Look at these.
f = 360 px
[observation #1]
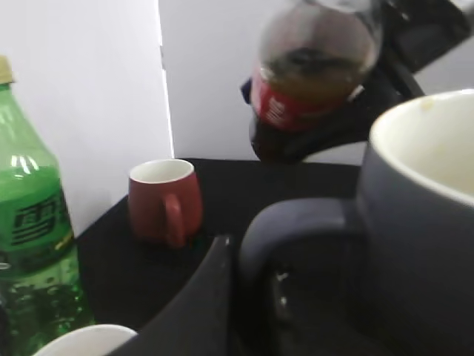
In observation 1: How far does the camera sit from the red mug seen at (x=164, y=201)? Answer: 42.0cm
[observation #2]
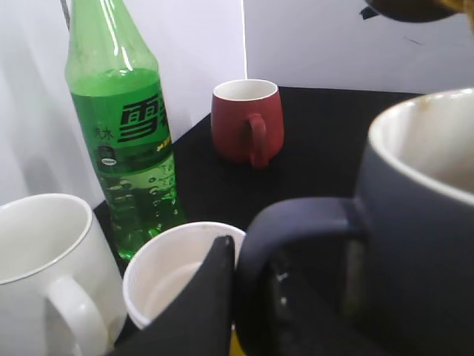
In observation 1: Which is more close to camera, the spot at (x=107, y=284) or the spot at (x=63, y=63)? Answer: the spot at (x=107, y=284)
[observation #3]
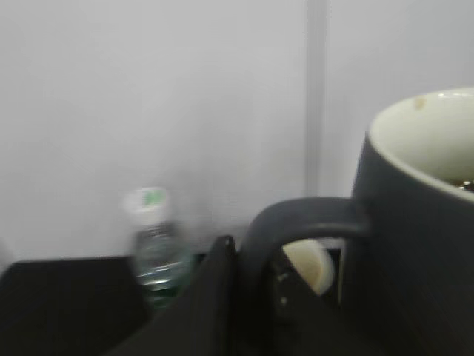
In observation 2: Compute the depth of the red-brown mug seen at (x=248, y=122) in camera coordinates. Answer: 41.0cm
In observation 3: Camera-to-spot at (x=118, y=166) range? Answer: 39.7cm
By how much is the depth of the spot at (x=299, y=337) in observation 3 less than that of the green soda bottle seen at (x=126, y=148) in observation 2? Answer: 18.3cm
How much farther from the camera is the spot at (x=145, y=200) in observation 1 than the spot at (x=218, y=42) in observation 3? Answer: 12.8cm
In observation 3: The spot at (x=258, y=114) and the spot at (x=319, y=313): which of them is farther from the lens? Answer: the spot at (x=258, y=114)
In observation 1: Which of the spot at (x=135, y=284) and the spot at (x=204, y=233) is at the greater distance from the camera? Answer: the spot at (x=204, y=233)
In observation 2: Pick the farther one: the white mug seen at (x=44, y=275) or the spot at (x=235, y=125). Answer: the spot at (x=235, y=125)
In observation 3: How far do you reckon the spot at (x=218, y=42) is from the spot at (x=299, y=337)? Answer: 27.0cm
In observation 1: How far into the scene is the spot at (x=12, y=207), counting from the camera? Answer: 23.7cm
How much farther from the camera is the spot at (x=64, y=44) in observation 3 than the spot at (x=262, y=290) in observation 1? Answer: 21.4cm
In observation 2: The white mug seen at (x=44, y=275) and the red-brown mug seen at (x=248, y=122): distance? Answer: 26.7cm
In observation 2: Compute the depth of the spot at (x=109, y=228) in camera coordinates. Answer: 34.4cm
